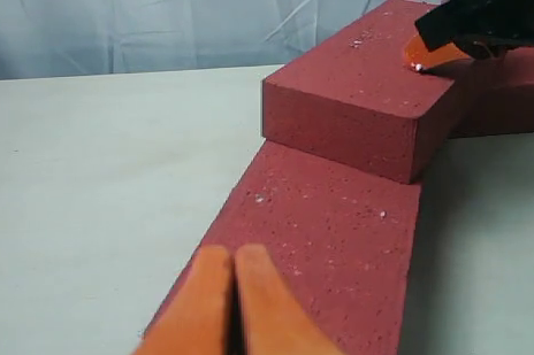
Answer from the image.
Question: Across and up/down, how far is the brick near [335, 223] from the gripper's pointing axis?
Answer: right 5.6 cm and down 7.6 cm

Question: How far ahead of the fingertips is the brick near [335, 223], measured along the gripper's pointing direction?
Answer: about 16.6 cm

